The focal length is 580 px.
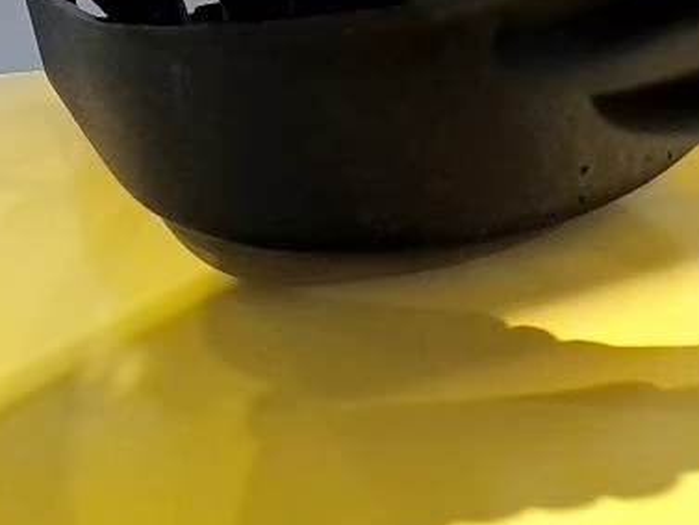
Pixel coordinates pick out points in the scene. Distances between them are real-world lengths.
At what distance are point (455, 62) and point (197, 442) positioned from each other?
74 mm

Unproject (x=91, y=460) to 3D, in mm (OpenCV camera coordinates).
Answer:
(-42, 33, 92)

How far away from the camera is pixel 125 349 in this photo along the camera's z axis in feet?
0.380

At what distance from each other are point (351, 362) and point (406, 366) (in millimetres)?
11

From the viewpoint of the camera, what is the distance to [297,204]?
11.0 centimetres

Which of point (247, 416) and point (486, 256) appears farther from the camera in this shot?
point (486, 256)

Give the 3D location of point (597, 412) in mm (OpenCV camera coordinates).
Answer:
(41, 25, 102)

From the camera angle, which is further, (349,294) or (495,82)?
(349,294)

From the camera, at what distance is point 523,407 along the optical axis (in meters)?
0.103

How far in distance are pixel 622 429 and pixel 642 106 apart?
0.183 ft

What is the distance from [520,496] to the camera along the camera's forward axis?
86 mm

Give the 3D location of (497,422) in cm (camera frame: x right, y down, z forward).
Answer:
(2.4, 2.7, 9.9)

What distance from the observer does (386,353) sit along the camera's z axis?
11.5 centimetres

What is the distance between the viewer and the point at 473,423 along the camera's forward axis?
99mm

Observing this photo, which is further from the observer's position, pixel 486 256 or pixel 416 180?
pixel 486 256

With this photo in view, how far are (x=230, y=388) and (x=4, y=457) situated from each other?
0.129 feet

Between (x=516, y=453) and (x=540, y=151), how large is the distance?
0.051m

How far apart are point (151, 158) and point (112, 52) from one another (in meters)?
0.022

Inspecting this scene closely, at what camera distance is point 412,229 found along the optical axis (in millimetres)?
116

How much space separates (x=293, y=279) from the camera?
133mm

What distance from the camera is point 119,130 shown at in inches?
4.10
